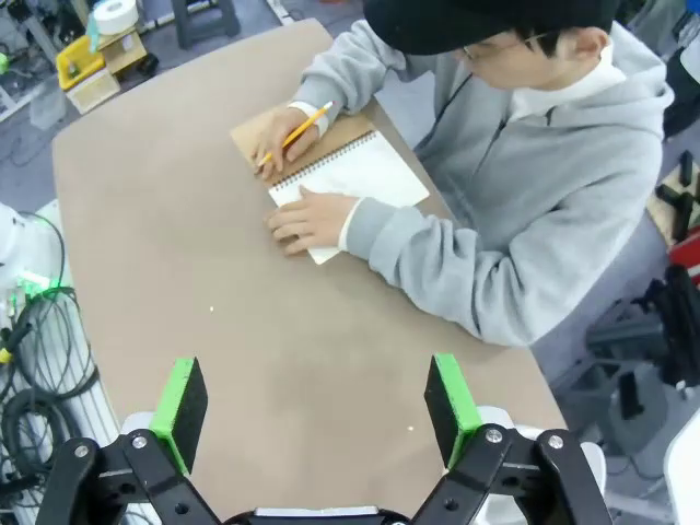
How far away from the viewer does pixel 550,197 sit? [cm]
46.8 cm.
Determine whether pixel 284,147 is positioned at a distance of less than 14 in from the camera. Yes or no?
No.
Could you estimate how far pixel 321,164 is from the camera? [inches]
24.2 in.
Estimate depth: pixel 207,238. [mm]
573 mm.
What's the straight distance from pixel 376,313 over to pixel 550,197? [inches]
11.3 in.
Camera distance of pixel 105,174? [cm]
59.7 cm.
